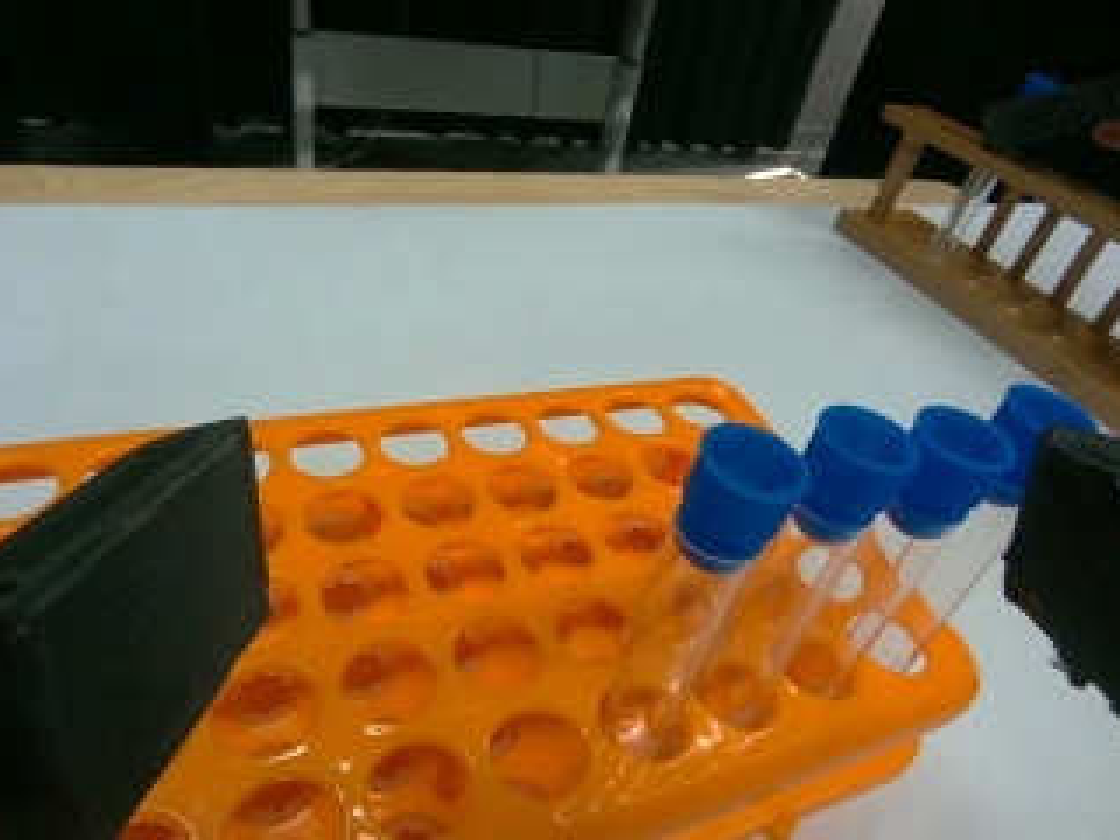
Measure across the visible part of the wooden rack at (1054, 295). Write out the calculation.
Real span ≈ 9.1 cm
Edge pixels: (1022, 363), (1102, 196)
Span in the image = √((1102 - 1022)² + (363 - 196)²) = 185 px
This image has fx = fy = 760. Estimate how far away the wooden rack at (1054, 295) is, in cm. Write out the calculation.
Distance = focal length × real span / span in the image = 760 × 9.1 / 185 = 37.4 cm
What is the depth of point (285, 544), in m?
0.17
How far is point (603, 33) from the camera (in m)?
2.19
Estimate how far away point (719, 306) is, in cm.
40.4
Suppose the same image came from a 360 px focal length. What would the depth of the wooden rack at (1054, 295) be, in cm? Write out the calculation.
Distance = focal length × real span / span in the image = 360 × 9.1 / 185 = 17.7 cm
